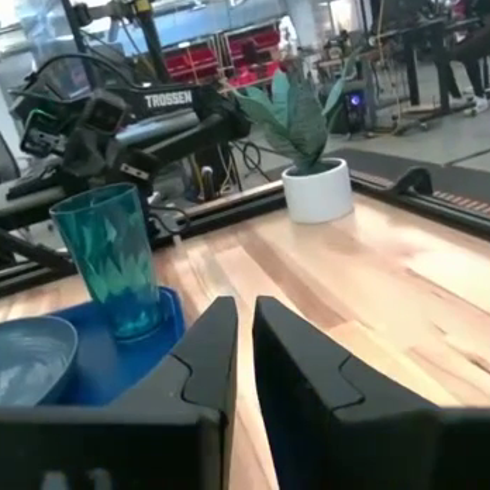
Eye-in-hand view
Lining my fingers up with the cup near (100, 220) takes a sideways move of 11 centimetres to the left.
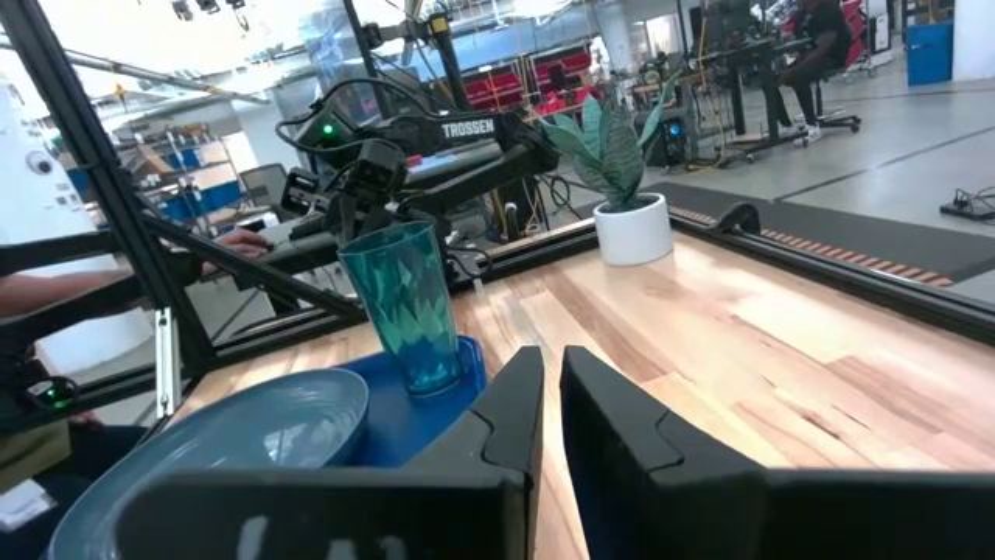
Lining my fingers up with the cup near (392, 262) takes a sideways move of 11 centimetres to the left.
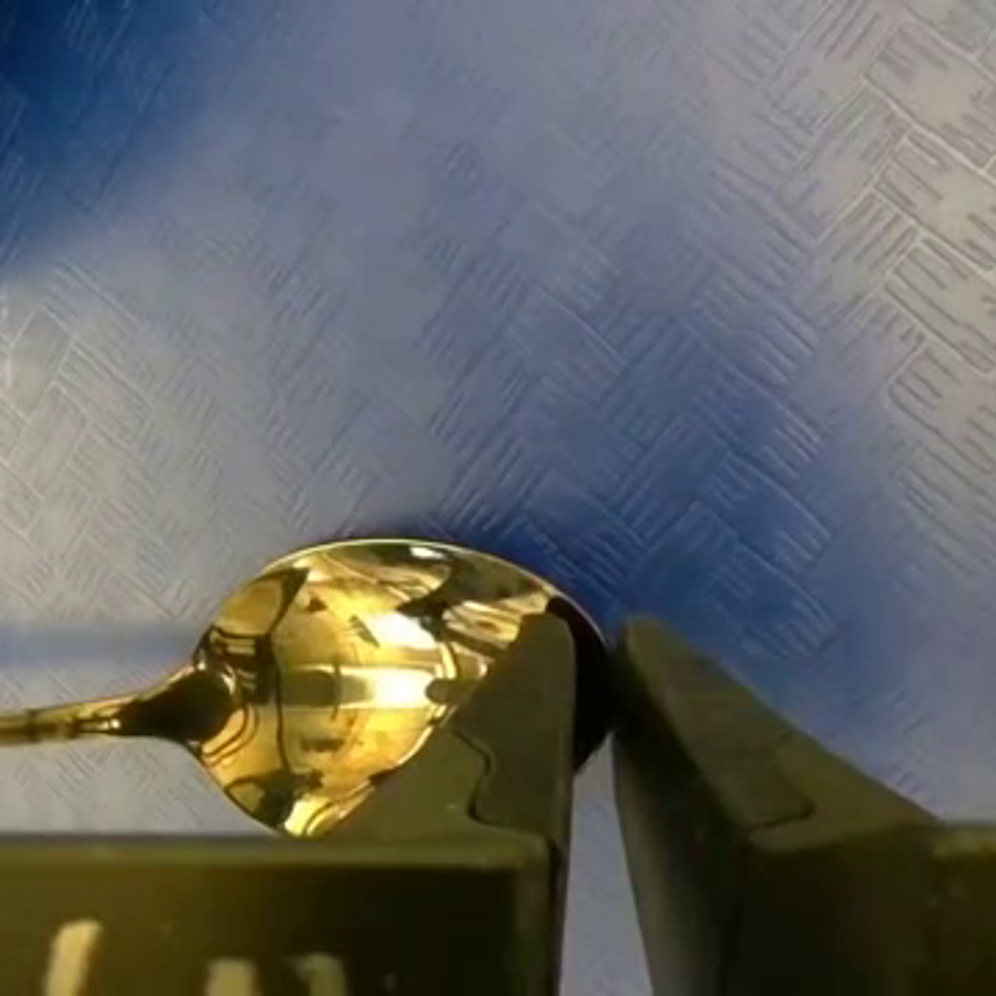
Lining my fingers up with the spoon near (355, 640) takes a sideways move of 3 centimetres to the left.
